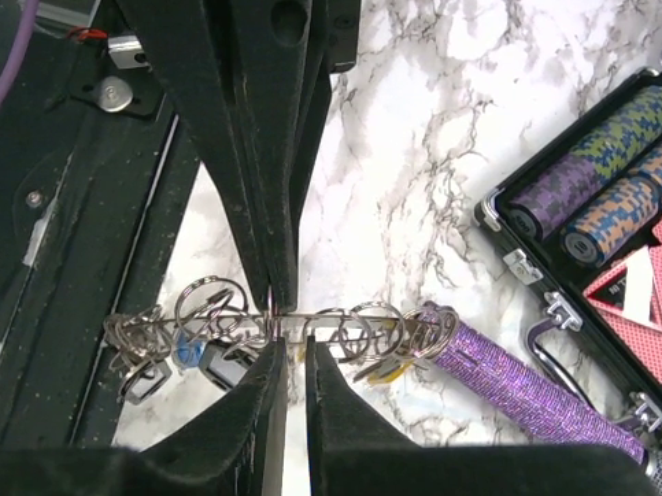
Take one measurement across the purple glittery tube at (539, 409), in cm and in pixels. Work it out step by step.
Real size: about 3.8 cm
Endpoints: (526, 429), (556, 384)
Size in the image = sqrt((556 - 526)^2 + (429 - 384)^2) = 54 px
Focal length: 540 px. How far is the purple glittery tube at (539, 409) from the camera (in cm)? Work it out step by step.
Distance = focal length * real size / size in the image = 540 * 3.8 / 54 = 38.0 cm
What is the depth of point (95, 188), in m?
0.408
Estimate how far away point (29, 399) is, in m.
0.373
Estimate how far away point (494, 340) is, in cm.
41.9
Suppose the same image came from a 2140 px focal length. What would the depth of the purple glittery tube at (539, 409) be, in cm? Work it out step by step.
Distance = focal length * real size / size in the image = 2140 * 3.8 / 54 = 150.6 cm
